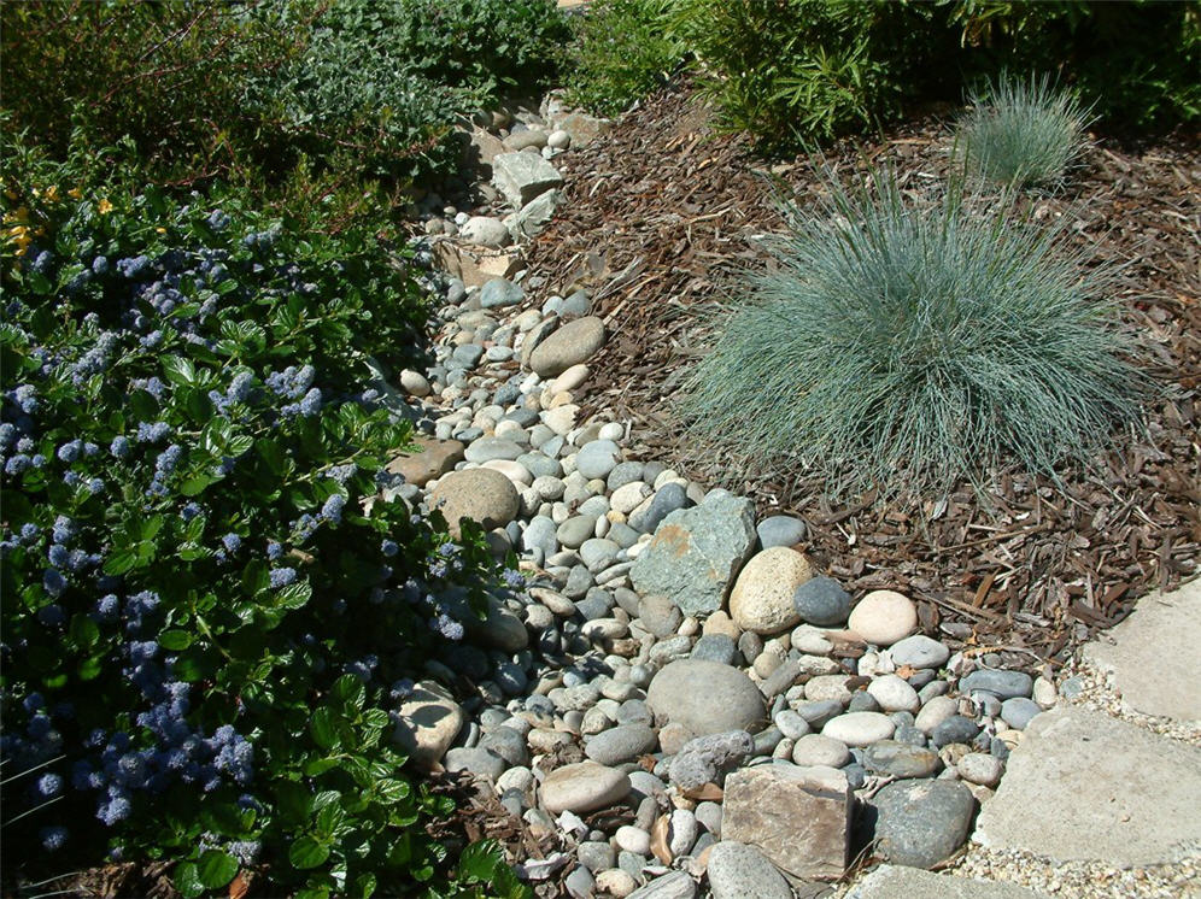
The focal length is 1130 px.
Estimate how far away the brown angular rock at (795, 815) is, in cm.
268.2
